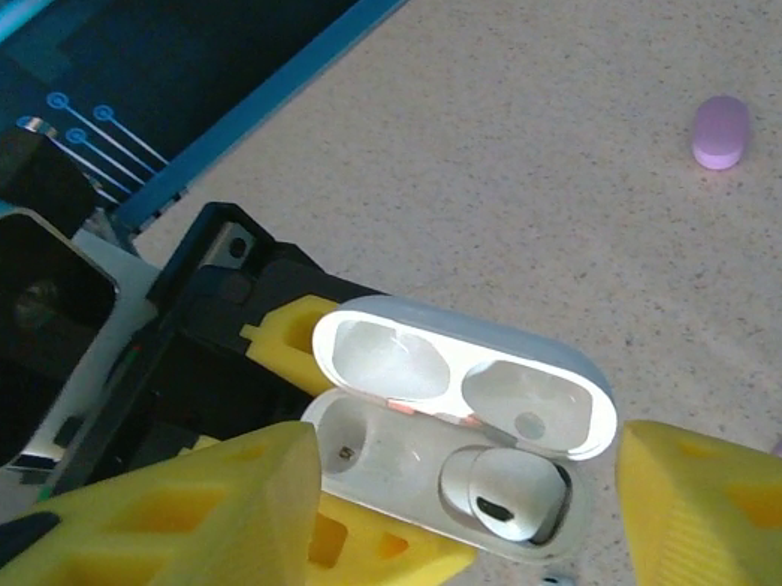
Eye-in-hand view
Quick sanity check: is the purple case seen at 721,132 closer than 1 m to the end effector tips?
Yes
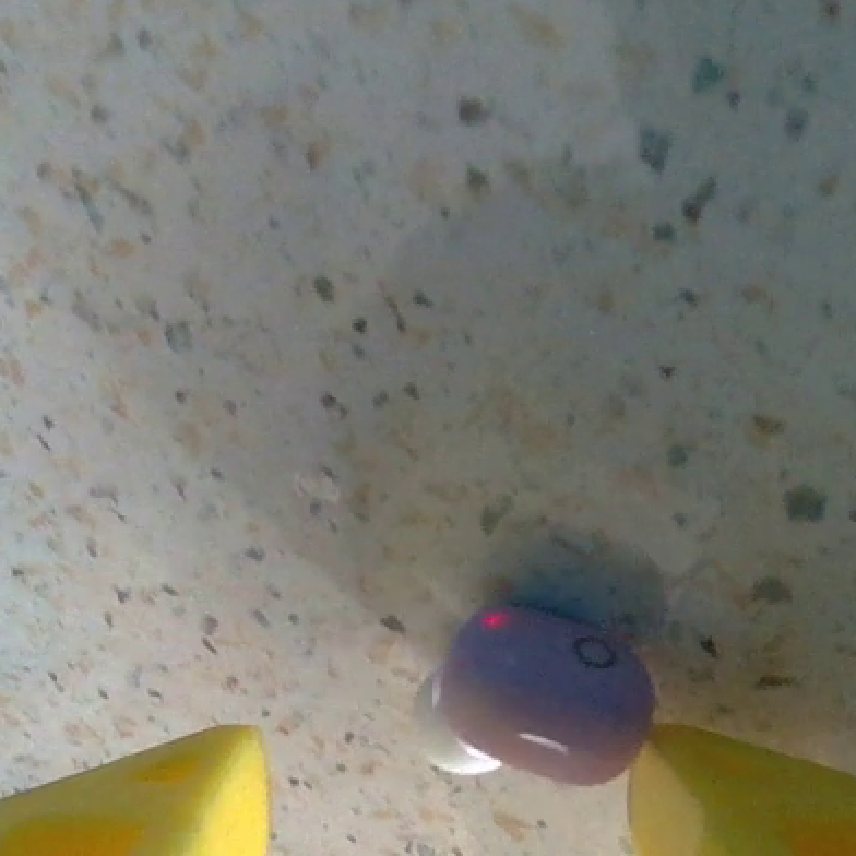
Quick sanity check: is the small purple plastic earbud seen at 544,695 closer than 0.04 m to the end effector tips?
Yes
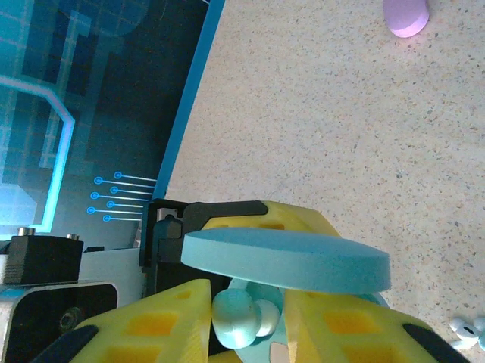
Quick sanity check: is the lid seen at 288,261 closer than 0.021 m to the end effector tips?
No
